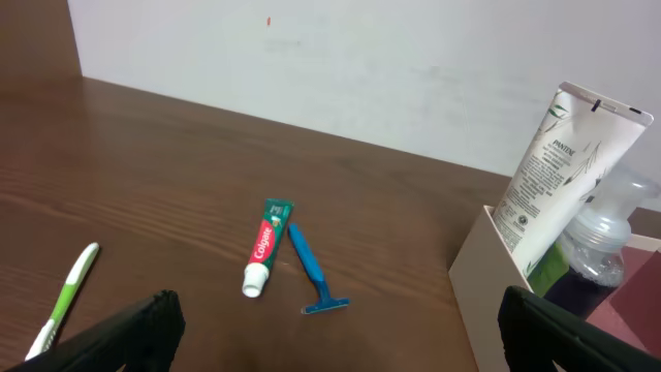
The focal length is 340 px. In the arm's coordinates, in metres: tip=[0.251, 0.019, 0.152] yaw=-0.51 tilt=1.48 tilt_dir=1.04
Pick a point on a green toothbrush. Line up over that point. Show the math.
Green toothbrush: pixel (81, 267)
Where the gripper would land: below the image
Offset right in the image ≈ -0.179 m
Offset up in the image ≈ 0.135 m
Image right, in the arm's axes = (cos(yaw), sin(yaw)) = (cos(-0.51), sin(-0.51)) = (0.873, -0.488)
Image up, in the arm's axes = (-sin(yaw), cos(yaw)) = (0.488, 0.873)
Move = offset right * image right + offset up * image up = -0.179 * (0.873, -0.488) + 0.135 * (0.488, 0.873) = (-0.090, 0.205) m
New position = tip + move = (0.251, 0.019) + (-0.090, 0.205) = (0.161, 0.224) m
Length of the move = sqrt((-0.090)^2 + 0.205^2) = 0.224 m
Already lined up (within 0.02 m)? 0.224 >= 0.02, so no
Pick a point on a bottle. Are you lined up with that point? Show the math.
Bottle: pixel (576, 275)
Where the gripper would land: below the image
Offset right in the image ≈ 0.207 m
Offset up in the image ≈ 0.119 m
Image right, in the arm's axes = (cos(yaw), sin(yaw)) = (cos(-0.51), sin(-0.51)) = (0.873, -0.488)
Image up, in the arm's axes = (-sin(yaw), cos(yaw)) = (0.488, 0.873)
Move = offset right * image right + offset up * image up = 0.207 * (0.873, -0.488) + 0.119 * (0.488, 0.873) = (0.239, 0.003) m
New position = tip + move = (0.251, 0.019) + (0.239, 0.003) = (0.490, 0.022) m
Length of the move = sqrt(0.239^2 + 0.003^2) = 0.239 m
Lined up (within 0.02 m)? 0.239 >= 0.02, so no
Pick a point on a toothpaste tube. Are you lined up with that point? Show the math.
Toothpaste tube: pixel (279, 207)
Where the gripper would land: below the image
Offset right in the image ≈ -0.032 m
Offset up in the image ≈ 0.256 m
Image right, in the arm's axes = (cos(yaw), sin(yaw)) = (cos(-0.51), sin(-0.51)) = (0.873, -0.488)
Image up, in the arm's axes = (-sin(yaw), cos(yaw)) = (0.488, 0.873)
Move = offset right * image right + offset up * image up = -0.032 * (0.873, -0.488) + 0.256 * (0.488, 0.873) = (0.097, 0.239) m
New position = tip + move = (0.251, 0.019) + (0.097, 0.239) = (0.348, 0.258) m
Length of the move = sqrt(0.097^2 + 0.239^2) = 0.258 m
Lined up (within 0.02 m)? 0.258 >= 0.02, so no
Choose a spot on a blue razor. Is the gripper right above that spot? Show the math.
Blue razor: pixel (328, 303)
Where the gripper would land: below the image
Offset right in the image ≈ 0.030 m
Offset up in the image ≈ 0.133 m
Image right, in the arm's axes = (cos(yaw), sin(yaw)) = (cos(-0.51), sin(-0.51)) = (0.873, -0.488)
Image up, in the arm's axes = (-sin(yaw), cos(yaw)) = (0.488, 0.873)
Move = offset right * image right + offset up * image up = 0.030 * (0.873, -0.488) + 0.133 * (0.488, 0.873) = (0.091, 0.101) m
New position = tip + move = (0.251, 0.019) + (0.091, 0.101) = (0.342, 0.120) m
Length of the move = sqrt(0.091^2 + 0.101^2) = 0.136 m
Lined up (within 0.02 m)? 0.136 >= 0.02, so no
